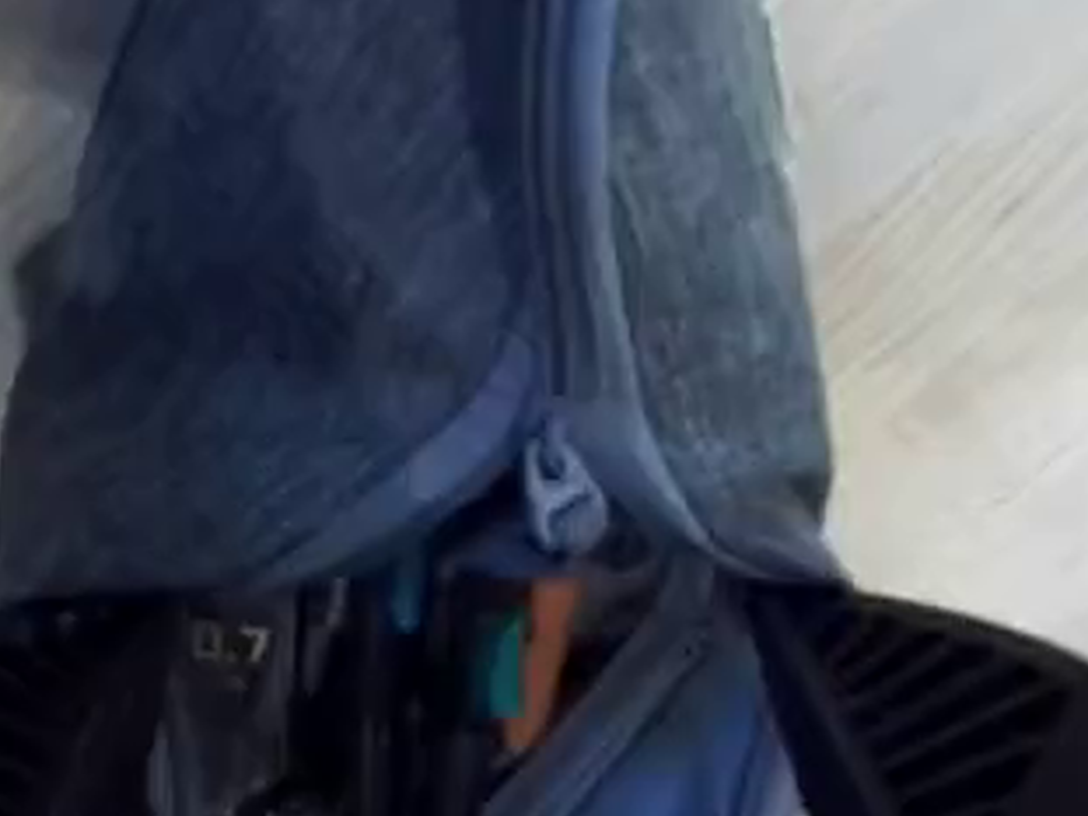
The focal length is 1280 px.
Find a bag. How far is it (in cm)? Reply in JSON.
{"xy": [414, 295], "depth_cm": 18.4}
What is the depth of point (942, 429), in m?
0.282
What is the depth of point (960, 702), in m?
0.174
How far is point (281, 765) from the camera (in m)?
0.237
